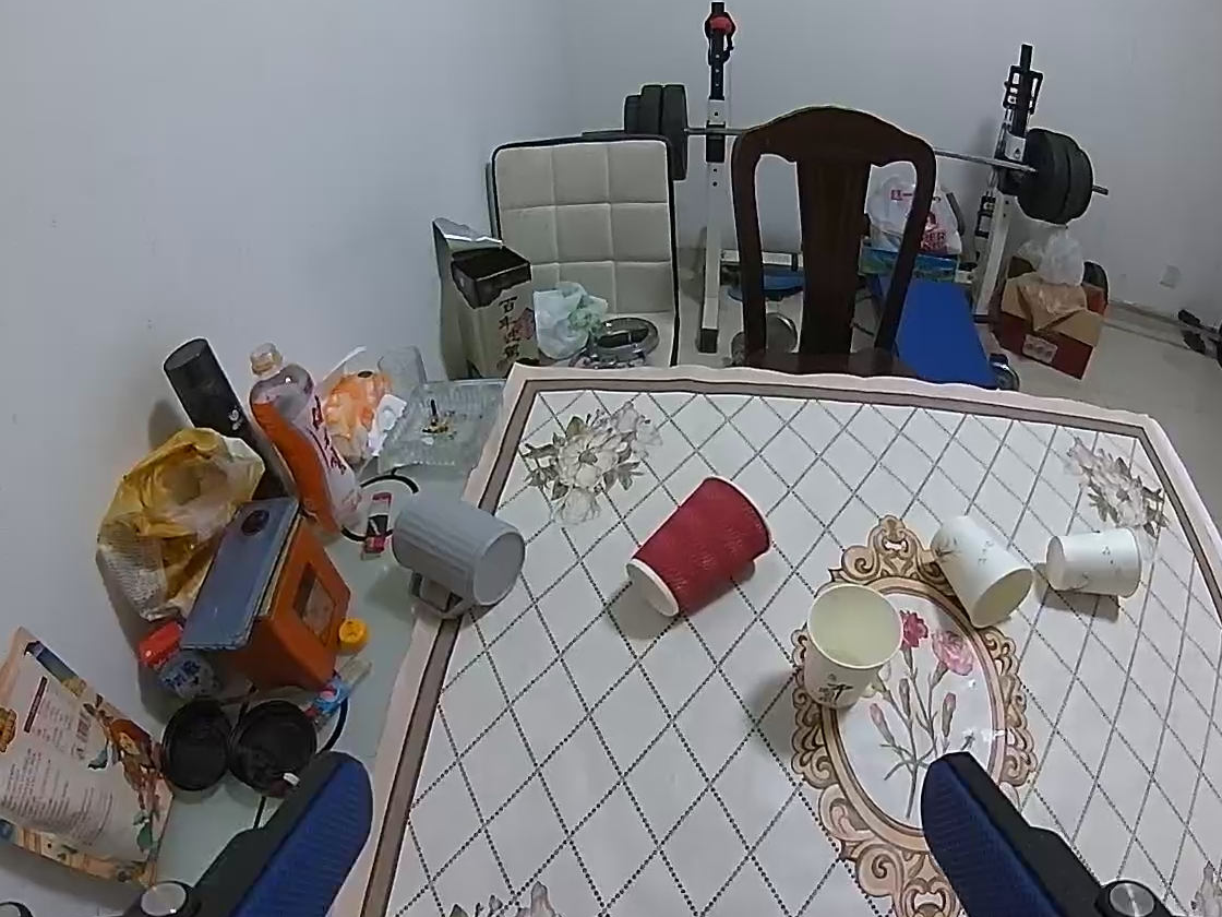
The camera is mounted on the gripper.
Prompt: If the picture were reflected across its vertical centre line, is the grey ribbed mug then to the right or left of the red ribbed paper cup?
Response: right

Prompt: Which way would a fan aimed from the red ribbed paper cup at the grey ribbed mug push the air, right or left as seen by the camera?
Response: left

